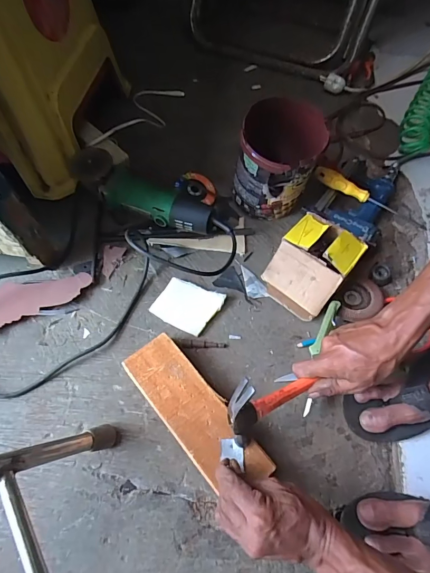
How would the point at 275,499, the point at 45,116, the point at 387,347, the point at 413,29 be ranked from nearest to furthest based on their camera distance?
1. the point at 275,499
2. the point at 387,347
3. the point at 45,116
4. the point at 413,29

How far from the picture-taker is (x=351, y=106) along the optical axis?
825 millimetres

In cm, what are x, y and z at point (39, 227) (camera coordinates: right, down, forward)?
(-27.6, -9.3, 57.5)

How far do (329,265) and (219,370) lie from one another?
9.27 inches

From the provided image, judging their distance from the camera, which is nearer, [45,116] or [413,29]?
[45,116]

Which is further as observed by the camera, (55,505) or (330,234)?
(330,234)

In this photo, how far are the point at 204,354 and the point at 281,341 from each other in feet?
0.406

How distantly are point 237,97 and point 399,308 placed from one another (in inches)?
25.55

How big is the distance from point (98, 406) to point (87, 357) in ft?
0.249

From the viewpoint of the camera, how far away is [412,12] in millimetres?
1035

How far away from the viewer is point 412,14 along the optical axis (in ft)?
3.412

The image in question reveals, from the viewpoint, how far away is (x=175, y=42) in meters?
0.950

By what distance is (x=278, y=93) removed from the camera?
0.861m

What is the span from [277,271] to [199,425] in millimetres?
275

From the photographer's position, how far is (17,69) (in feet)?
1.669

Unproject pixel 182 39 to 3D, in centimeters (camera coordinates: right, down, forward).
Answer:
(-8.5, -64.3, 94.9)

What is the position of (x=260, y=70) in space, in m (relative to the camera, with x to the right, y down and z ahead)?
(0.110, -0.516, 0.873)

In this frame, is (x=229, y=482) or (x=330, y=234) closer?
(x=229, y=482)

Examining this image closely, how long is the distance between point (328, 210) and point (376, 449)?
1.291 ft

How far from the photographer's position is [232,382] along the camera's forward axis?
1.771ft

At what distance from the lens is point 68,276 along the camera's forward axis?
24.30 inches

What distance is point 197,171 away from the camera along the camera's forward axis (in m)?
0.705

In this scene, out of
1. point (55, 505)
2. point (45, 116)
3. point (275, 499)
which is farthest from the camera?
point (45, 116)
